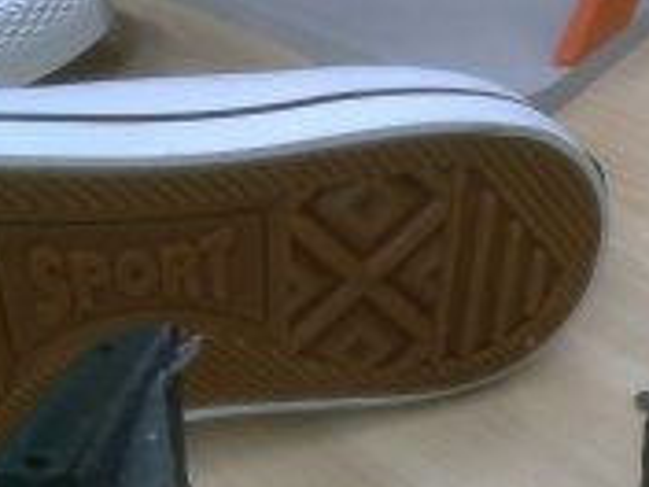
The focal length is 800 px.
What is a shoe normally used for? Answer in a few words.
Wearing on the foot
does the surface at (x=495, y=16) sit closer to the lens than the surface at (x=42, y=304) does
No.
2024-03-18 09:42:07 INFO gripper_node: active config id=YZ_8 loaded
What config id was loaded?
The config id loaded was YZ_8.
In this picture, how far from the camera is the surface at (x=1, y=341)? A rough figure will do. Tell me briefly.
Depth: 6 in.
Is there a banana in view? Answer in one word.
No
I'd like the distance from the camera to the sole at pixel (x=23, y=322). A rough figure will do. Tell me briefly.
Its depth is about 6 in.
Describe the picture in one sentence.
A white-edged shoe lies on its side on a light wooden surface with its brown patterned underside facing the camera, and a dark gripper finger is in the foreground.
